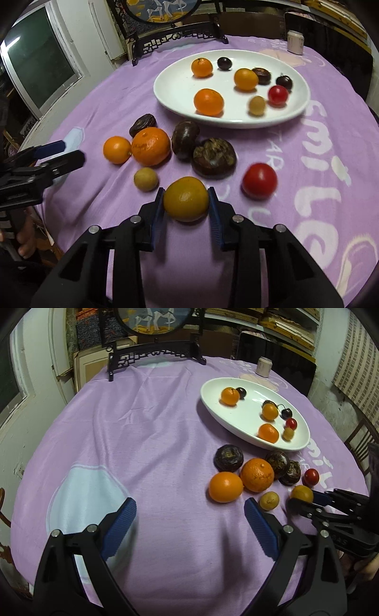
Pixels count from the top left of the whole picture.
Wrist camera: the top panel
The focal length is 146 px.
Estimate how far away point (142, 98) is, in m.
0.26
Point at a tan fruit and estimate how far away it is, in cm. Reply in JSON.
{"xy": [145, 179], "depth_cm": 13.6}
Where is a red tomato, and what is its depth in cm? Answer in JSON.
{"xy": [278, 95], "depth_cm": 15.4}
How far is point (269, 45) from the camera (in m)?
0.37
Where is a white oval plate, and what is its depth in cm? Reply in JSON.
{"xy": [170, 95], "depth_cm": 22.1}
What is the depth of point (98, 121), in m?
0.26
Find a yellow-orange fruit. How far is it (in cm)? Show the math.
Location: (186, 198)
Edges: (165, 211), (206, 189)
Size in pixels = sqrt((206 - 165)^2 + (211 - 189)^2) = 47 px
Actual size ≈ 3.4 cm
Distance = focal length * actual size / size in pixels = 146 * 3.4 / 47 = 10.6 cm
